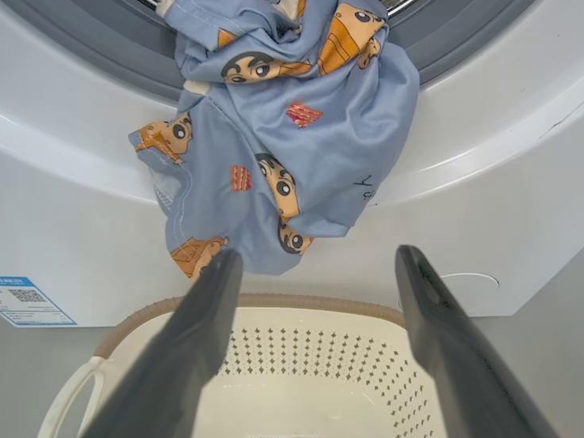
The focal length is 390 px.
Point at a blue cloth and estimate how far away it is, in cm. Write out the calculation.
Pixel: (272, 155)
Opposite edges: (180, 100), (402, 146)
Size in the image = sqrt((402 - 180)^2 + (146 - 100)^2) = 227 px
True size ≈ 12.6 cm
Depth = focal length * true size / size in the image = 390 * 12.6 / 227 = 21.6 cm
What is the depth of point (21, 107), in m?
0.224
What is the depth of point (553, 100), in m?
0.244
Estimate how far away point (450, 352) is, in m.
0.074
